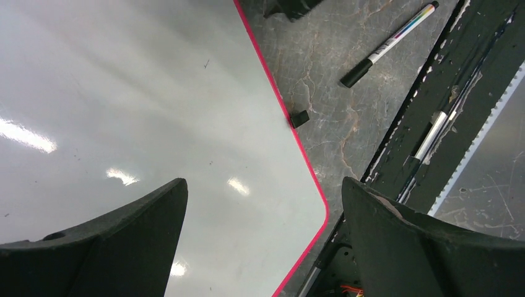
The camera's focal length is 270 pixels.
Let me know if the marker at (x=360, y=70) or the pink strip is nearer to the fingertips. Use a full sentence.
Measured against the marker at (x=360, y=70) and the pink strip, the gripper tips sit closer to the marker.

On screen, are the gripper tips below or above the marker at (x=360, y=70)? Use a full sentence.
In the frame, the gripper tips are below the marker at (x=360, y=70).

